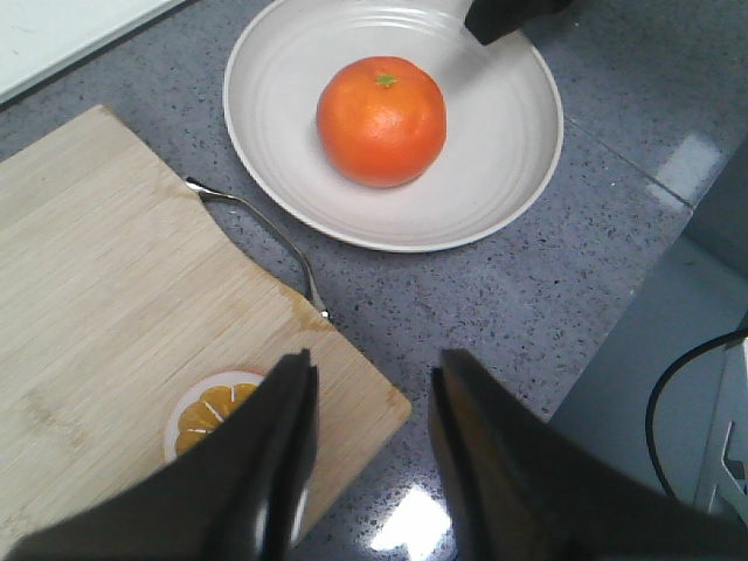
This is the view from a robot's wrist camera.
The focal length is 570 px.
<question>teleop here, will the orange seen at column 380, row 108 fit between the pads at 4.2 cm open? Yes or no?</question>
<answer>no</answer>
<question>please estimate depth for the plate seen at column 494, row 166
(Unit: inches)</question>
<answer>13.9 in</answer>
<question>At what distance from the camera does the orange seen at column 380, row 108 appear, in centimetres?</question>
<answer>29.4 cm</answer>
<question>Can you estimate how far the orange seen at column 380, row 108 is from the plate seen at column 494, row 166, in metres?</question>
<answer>0.096 m</answer>
